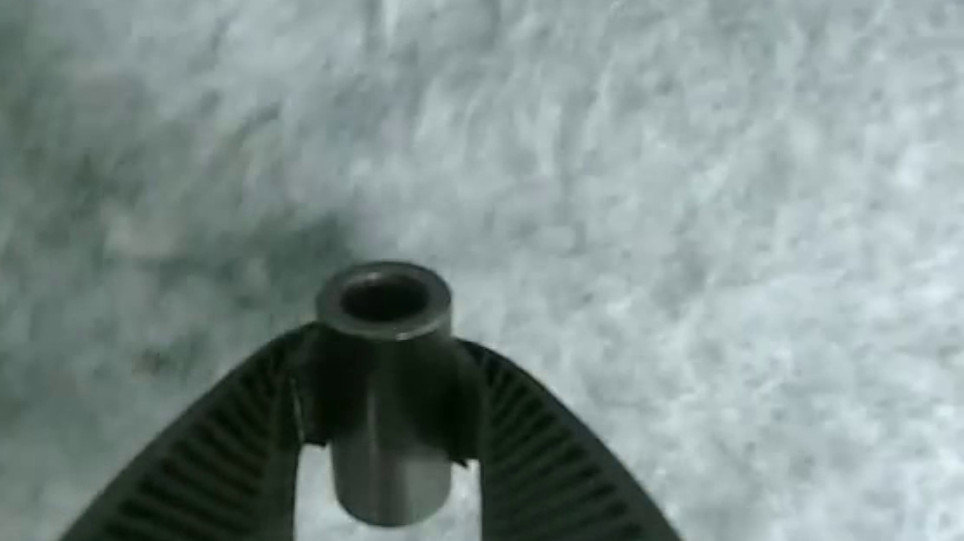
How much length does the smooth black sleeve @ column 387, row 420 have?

40 millimeters end to end.

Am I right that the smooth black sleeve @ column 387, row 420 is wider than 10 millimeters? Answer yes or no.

Yes

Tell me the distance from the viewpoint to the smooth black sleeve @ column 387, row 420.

Roughly 109 millimeters from the viewpoint.

